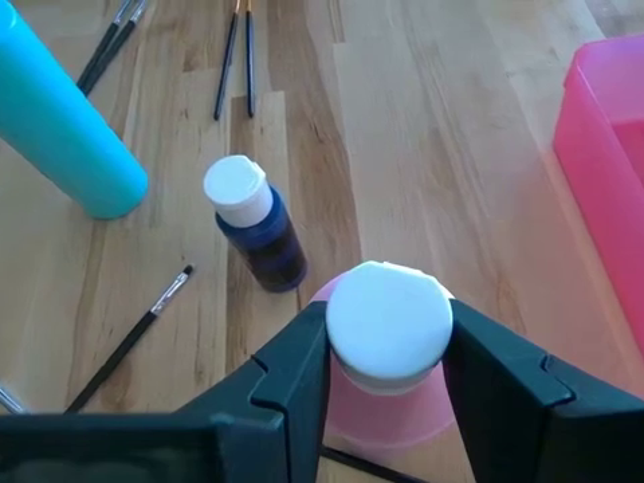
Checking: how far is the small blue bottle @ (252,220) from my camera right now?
About 8.0 inches
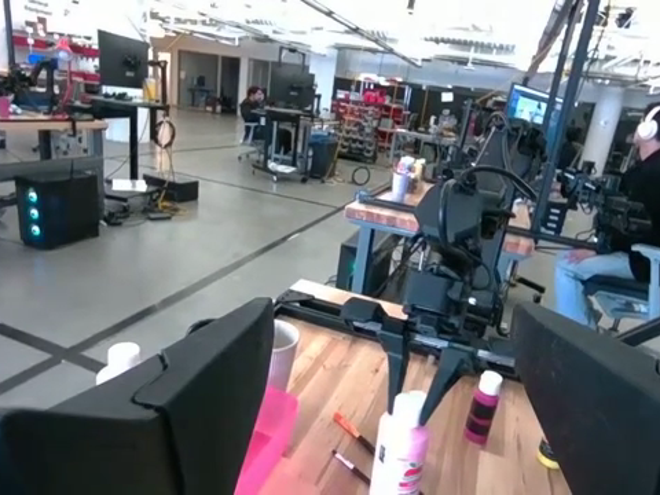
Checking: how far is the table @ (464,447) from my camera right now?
About 23.5 inches
